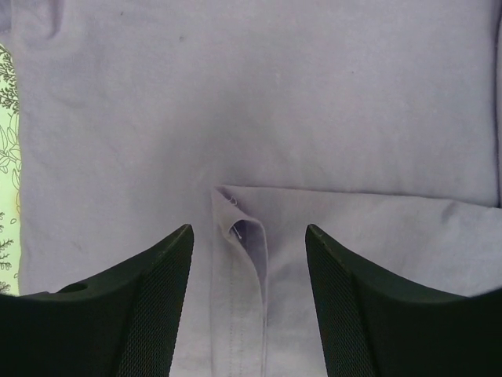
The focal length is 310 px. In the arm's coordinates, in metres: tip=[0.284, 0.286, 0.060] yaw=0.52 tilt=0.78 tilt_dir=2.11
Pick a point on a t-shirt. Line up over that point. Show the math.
T-shirt: at (259, 102)
Going straight down, the gripper lands at: (250, 217)
Error right in the picture ~ 0.005 m
Error up in the picture ~ 0.069 m
Picture right, in the arm's axes = (cos(yaw), sin(yaw)) = (cos(0.52), sin(0.52)) = (0.868, 0.497)
Picture up, in the arm's axes = (-sin(yaw), cos(yaw)) = (-0.497, 0.868)
Move = error right * picture right + error up * picture up = 0.005 * (0.868, 0.497) + 0.069 * (-0.497, 0.868) = (-0.030, 0.062) m
New position = tip + move = (0.284, 0.286) + (-0.030, 0.062) = (0.254, 0.348) m
Distance to move = sqrt((-0.030)**2 + 0.062**2) = 0.069 m
Lined up to begin with (within 0.02 m)? 0.069 >= 0.02, so no
